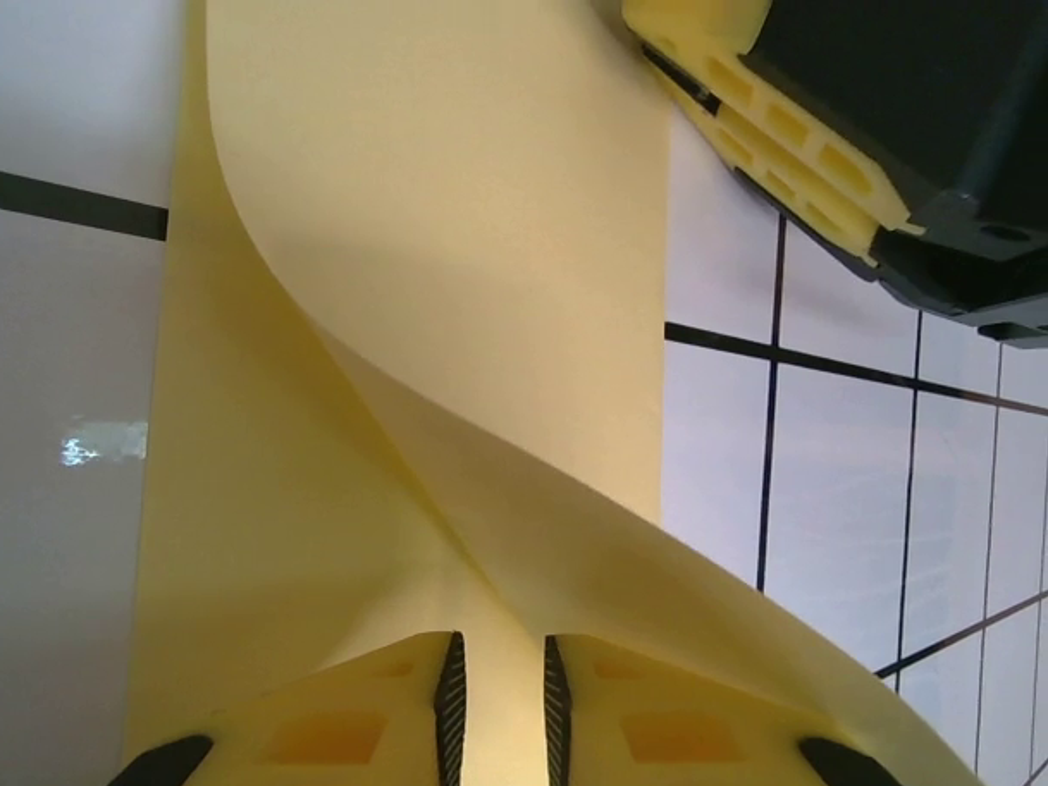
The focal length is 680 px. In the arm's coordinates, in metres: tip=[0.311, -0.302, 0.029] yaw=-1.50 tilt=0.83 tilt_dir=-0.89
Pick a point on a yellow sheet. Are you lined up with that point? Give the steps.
Yellow sheet: pixel (443, 171)
Where the gripper would land if lowered vertically: (422, 628)
Offset right in the picture ≈ 0.003 m
Offset up in the picture ≈ 0.073 m
Picture right, in the arm's axes = (cos(yaw), sin(yaw)) = (cos(-1.50), sin(-1.50)) = (0.071, -0.997)
Picture up, in the arm's axes = (-sin(yaw), cos(yaw)) = (0.997, 0.071)
Move = offset right × picture right + offset up × picture up = 0.003 × (0.071, -0.997) + 0.073 × (0.997, 0.071) = (0.073, 0.002) m
New position = tip + move = (0.311, -0.302) + (0.073, 0.002) = (0.384, -0.300) m
Length of the move = √(0.073² + 0.002²) = 0.073 m
Lined up (within 0.02 m)? 0.073 ≥ 0.02, so no
